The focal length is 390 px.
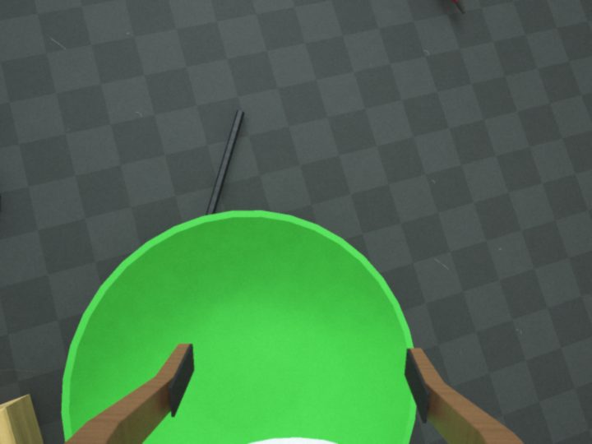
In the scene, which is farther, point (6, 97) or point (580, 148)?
point (580, 148)

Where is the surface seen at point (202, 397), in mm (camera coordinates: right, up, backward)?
(-50, -94, -208)

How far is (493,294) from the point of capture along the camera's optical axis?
0.24 m

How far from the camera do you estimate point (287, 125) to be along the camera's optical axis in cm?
23.7

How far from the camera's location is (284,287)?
21.8cm

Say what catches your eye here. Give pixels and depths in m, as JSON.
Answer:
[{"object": "bowl", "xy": [252, 335], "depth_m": 0.215}]

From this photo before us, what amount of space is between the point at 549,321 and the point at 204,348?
8.21 inches

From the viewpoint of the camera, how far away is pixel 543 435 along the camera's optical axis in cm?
23.1

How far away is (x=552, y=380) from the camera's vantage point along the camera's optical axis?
0.24m

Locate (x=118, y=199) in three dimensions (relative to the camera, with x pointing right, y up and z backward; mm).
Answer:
(-100, 13, -220)

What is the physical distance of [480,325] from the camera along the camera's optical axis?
0.23m

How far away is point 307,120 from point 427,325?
143 mm

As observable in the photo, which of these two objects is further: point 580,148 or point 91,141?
point 580,148

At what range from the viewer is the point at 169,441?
0.20 m

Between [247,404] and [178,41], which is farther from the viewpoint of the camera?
[178,41]

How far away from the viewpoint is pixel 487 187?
0.25m

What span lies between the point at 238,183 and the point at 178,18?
0.11 meters

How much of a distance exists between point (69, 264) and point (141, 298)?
0.05 metres
